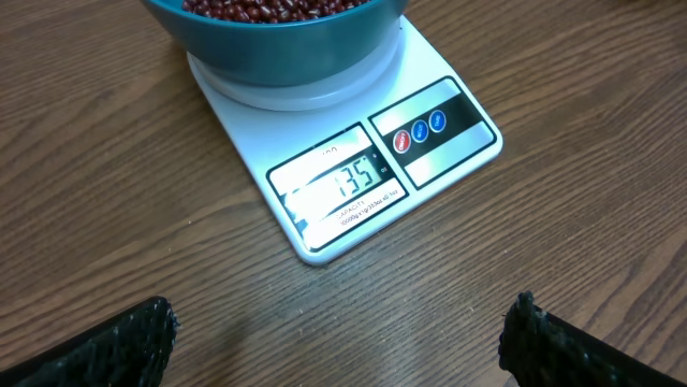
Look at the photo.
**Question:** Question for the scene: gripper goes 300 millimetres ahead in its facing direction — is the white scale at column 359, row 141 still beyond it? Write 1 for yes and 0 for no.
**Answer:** 0

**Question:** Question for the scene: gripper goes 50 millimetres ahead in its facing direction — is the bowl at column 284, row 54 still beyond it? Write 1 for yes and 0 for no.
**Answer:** 1

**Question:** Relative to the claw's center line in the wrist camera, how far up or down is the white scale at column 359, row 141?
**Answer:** up by 7 millimetres

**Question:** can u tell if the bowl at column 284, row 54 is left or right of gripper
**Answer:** left

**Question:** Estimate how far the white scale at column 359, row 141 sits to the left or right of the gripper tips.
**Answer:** right by 9 millimetres

